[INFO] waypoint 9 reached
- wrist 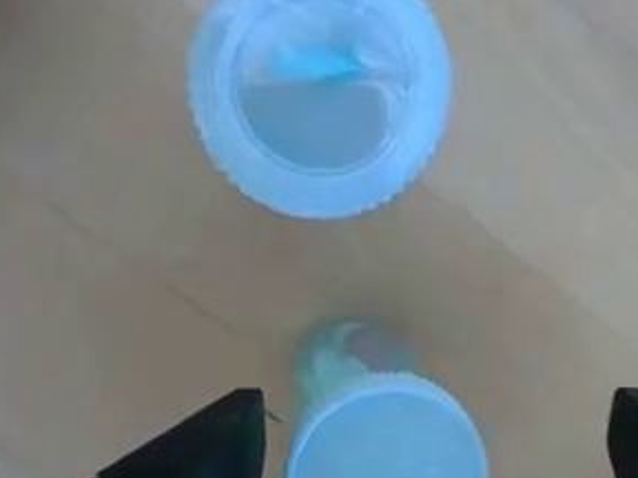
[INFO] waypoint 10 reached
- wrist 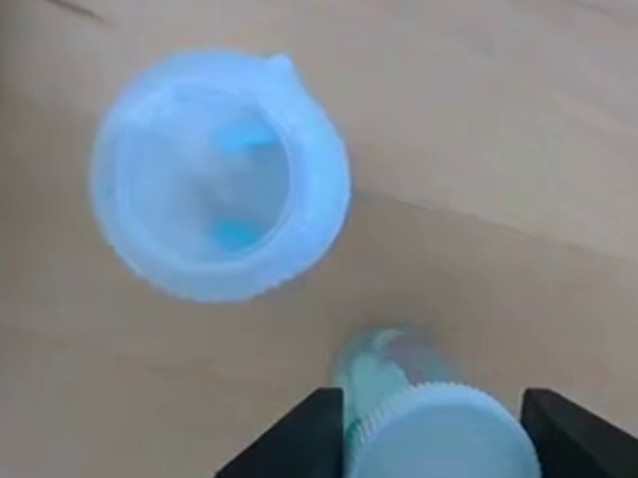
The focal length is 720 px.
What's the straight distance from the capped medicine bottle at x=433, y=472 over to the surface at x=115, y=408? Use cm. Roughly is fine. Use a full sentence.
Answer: The actual distance between the capped medicine bottle at x=433, y=472 and the surface at x=115, y=408 is close to 9 cm.
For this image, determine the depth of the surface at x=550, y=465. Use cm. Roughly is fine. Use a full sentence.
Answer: The camera is separated from the surface at x=550, y=465 by 8 cm.
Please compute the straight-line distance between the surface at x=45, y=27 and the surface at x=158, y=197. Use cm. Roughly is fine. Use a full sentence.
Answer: The surface at x=45, y=27 and the surface at x=158, y=197 sit about 8 cm from each other.
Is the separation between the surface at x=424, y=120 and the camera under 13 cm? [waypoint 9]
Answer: yes
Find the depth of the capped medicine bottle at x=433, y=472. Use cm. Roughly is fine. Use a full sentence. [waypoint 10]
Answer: From the lens, the capped medicine bottle at x=433, y=472 is about 9 cm away.
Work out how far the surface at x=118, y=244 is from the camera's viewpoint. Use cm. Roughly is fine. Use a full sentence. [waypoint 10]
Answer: The estimated depth of the surface at x=118, y=244 from the camera is 9 cm.
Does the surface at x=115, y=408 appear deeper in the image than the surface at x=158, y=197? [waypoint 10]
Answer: yes
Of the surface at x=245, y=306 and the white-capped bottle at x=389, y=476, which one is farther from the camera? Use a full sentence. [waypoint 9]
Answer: Of the white-capped bottle at x=389, y=476 and the surface at x=245, y=306, the one farther from the camera is the surface at x=245, y=306.
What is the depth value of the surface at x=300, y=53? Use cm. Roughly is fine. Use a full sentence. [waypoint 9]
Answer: Along the camera's viewing axis, the surface at x=300, y=53 is 8 cm out.
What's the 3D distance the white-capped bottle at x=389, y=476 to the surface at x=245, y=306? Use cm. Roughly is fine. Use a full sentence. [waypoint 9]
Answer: distance from the white-capped bottle at x=389, y=476 to the surface at x=245, y=306 is roughly 7 cm
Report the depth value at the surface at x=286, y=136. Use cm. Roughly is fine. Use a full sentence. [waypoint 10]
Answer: The z-distance from the camera to the surface at x=286, y=136 is 9 cm.
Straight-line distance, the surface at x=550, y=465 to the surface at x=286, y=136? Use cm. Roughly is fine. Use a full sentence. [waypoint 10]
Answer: The straight-line distance between the surface at x=550, y=465 and the surface at x=286, y=136 is 5 cm.
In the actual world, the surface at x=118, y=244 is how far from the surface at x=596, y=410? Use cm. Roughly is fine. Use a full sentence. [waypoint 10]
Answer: The straight-line distance between the surface at x=118, y=244 and the surface at x=596, y=410 is 11 cm.
